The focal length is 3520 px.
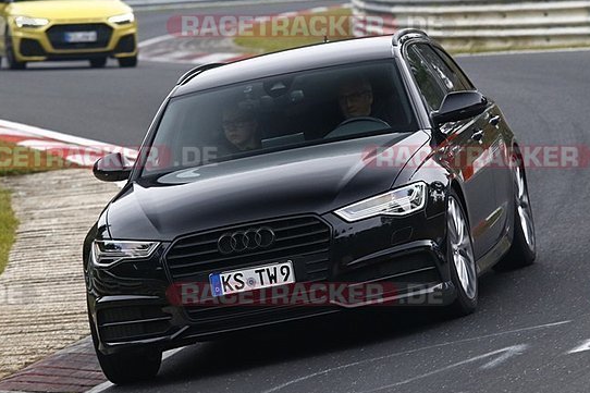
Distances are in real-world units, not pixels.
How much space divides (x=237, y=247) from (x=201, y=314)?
44 cm

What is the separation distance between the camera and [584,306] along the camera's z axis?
60.5 feet

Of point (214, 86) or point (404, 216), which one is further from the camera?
point (214, 86)

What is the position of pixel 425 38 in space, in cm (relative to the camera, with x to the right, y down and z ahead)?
(82, -100, 2226)

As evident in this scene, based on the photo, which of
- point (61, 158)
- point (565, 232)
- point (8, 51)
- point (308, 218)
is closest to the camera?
point (308, 218)

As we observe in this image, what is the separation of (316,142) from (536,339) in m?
2.73

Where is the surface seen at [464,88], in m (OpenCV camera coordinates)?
(1.09, -0.69, 22.67)

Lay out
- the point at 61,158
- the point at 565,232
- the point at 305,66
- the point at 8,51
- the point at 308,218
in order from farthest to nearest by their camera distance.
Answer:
the point at 8,51 → the point at 61,158 → the point at 565,232 → the point at 305,66 → the point at 308,218

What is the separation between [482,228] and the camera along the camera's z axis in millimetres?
19498

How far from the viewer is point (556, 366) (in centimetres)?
1546

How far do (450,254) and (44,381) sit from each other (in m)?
2.37

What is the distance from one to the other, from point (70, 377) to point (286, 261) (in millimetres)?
2146

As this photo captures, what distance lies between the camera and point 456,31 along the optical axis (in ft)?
185

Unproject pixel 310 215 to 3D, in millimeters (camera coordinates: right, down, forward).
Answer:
(76, 90, 17031)

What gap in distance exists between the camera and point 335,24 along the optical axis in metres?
74.8

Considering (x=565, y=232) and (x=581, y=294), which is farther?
(x=565, y=232)

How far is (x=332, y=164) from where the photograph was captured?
58.9ft

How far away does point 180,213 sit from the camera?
17518 mm

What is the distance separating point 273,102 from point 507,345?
3513 millimetres

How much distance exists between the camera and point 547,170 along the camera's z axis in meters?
29.5

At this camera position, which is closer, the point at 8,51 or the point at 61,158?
the point at 61,158

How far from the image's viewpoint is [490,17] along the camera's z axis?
55264 mm

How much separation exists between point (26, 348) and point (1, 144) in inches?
701
